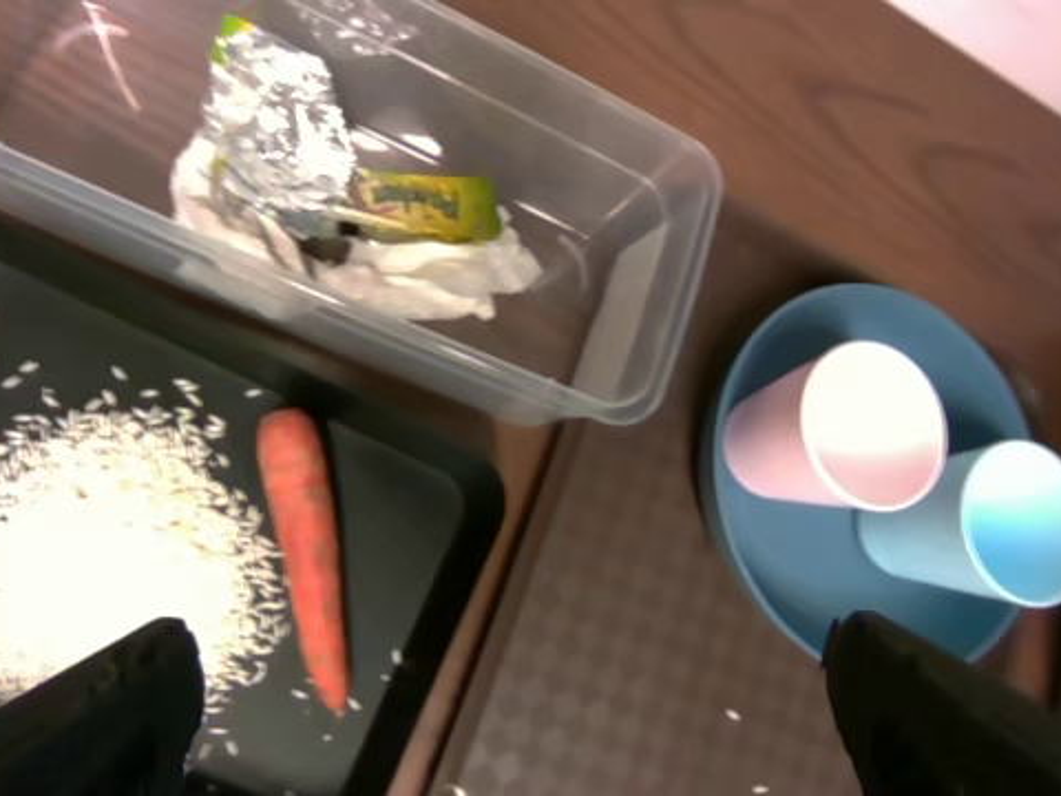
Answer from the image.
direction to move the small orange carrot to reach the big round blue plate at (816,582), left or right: right
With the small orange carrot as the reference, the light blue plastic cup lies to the right in the picture.
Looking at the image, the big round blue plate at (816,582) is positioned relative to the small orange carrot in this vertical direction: down.
